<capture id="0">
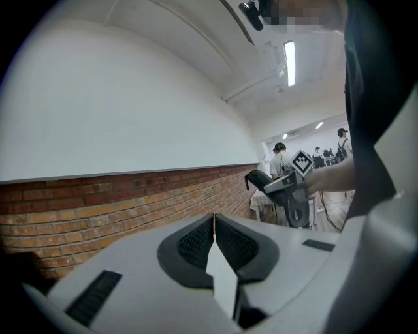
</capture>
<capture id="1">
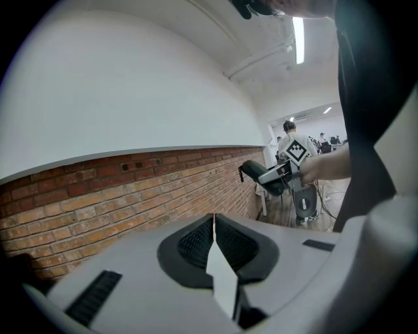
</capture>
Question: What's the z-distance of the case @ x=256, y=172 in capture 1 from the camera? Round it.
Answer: Approx. 0.31 meters

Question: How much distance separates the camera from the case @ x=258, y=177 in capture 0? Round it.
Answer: Approx. 0.32 meters

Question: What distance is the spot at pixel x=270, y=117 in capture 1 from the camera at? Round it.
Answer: Approx. 2.56 meters

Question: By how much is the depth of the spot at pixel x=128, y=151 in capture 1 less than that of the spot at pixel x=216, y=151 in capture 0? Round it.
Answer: 0.71 meters

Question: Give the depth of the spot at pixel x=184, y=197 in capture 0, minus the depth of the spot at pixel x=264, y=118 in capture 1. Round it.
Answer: -1.86 meters

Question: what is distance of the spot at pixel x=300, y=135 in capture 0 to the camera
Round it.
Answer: Approx. 4.47 meters

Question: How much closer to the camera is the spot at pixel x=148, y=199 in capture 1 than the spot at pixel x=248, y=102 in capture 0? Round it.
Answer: 1.89 meters

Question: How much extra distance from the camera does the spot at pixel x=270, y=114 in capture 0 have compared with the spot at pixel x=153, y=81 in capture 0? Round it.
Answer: Approx. 2.05 meters

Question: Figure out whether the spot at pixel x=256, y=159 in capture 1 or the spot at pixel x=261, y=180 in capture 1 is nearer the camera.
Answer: The spot at pixel x=261, y=180 in capture 1

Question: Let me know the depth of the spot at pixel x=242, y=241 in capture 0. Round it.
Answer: Approx. 0.07 meters

